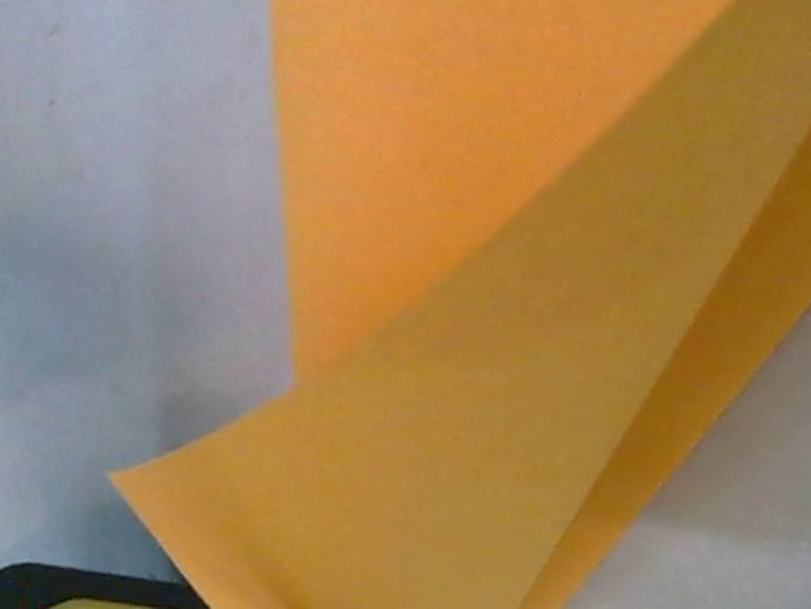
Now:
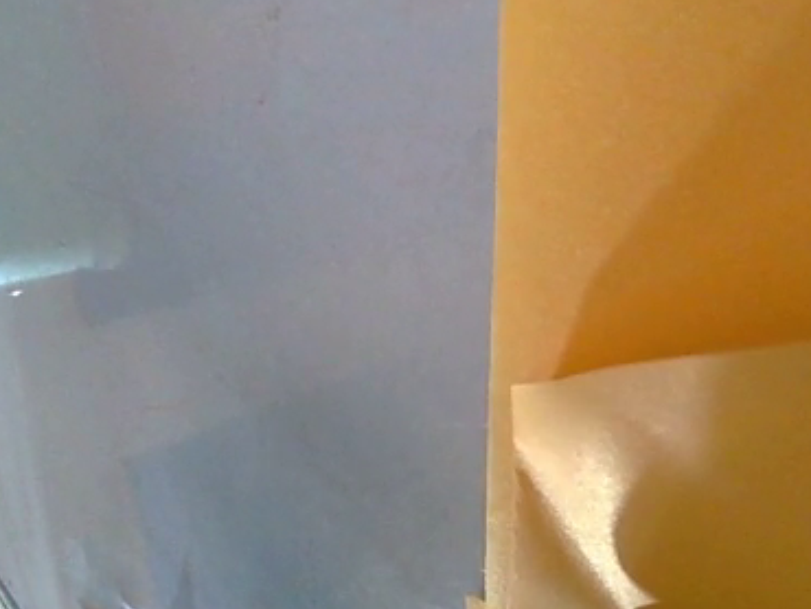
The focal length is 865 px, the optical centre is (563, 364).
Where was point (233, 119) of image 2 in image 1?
[28, 124]
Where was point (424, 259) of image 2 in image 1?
[188, 199]
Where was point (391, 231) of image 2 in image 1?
[162, 184]
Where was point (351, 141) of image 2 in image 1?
[123, 119]
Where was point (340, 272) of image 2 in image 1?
[129, 231]
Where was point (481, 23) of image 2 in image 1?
[199, 8]
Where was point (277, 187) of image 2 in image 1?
[71, 173]
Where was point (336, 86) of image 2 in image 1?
[106, 78]
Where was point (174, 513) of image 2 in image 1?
[13, 525]
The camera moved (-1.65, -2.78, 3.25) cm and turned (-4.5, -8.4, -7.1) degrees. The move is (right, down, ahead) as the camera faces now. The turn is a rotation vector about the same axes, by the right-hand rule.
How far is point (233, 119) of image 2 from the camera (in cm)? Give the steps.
Match in image 1: (28, 124)
Lens distortion: small
Without the rotation = (28, 124) rotated by (4.5, 8.4, 7.1) degrees = (213, 15)
Disparity in y = 15 − 119 = -104 px
Pixels from centre = 15 − 364 = -349 px
Depth = (focal length × move down − pixels from centre × move ahead) ÷ disparity = (865 × (-2.78) − (-349) × 3.25) ÷ (-104) = (-2404.7 − (-1134.25)) ÷ (-104) = -1270.45 ÷ (-104) = 12.2 cm
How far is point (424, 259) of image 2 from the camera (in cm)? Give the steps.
Match in image 1: (188, 199)
Lens distortion: small
Without the rotation = (188, 199) rotated by (4.5, 8.4, 7.1) degrees = (351, 101)
Disparity in y = 101 − 259 = -158 px
Pixels from centre = 101 − 364 = -263 px
Depth = (focal length × move down − pixels from centre × move ahead) ÷ disparity = (865 × (-2.78) − (-263) × 3.25) ÷ (-158) = (-2404.7 − (-854.75)) ÷ (-158) = -1549.95 ÷ (-158) = 9.8 cm
